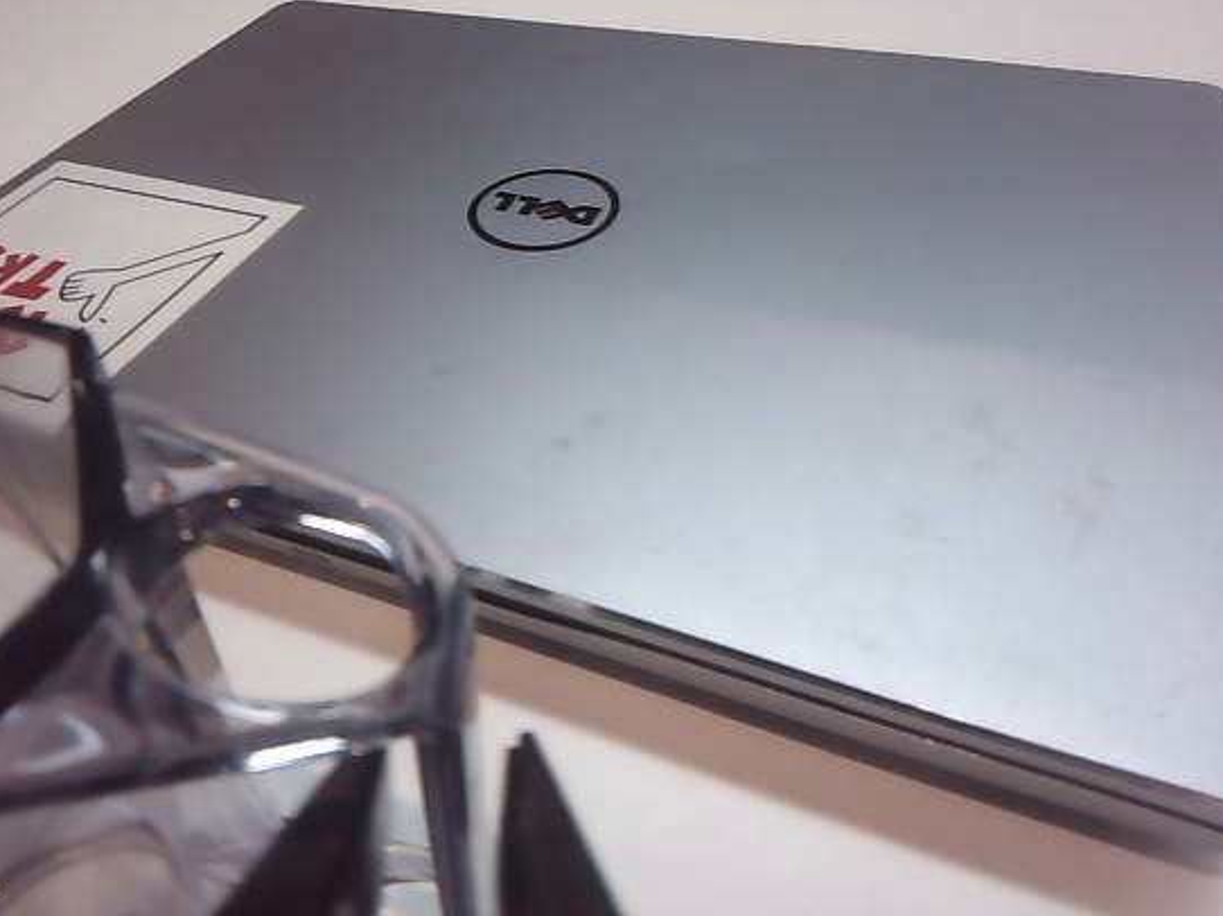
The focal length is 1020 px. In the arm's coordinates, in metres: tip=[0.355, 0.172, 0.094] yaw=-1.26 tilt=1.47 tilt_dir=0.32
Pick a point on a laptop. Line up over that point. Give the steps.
Laptop: pixel (759, 353)
Going straight down, the gripper lands: below the picture
Gap right in the picture ≈ 0.049 m
Gap up in the picture ≈ 0.124 m
Picture right, in the arm's axes = (cos(yaw), sin(yaw)) = (cos(-1.26), sin(-1.26)) = (0.306, -0.952)
Picture up, in the arm's axes = (-sin(yaw), cos(yaw)) = (0.952, 0.306)
Move = gap right * picture right + gap up * picture up = 0.049 * (0.306, -0.952) + 0.124 * (0.952, 0.306) = (0.133, -0.009) m
New position = tip + move = (0.355, 0.172) + (0.133, -0.009) = (0.488, 0.163) m
Distance to move = sqrt(0.133^2 + (-0.009)^2) = 0.133 m
Lined up before the move (within 0.02 m)? 0.133 >= 0.02, so no
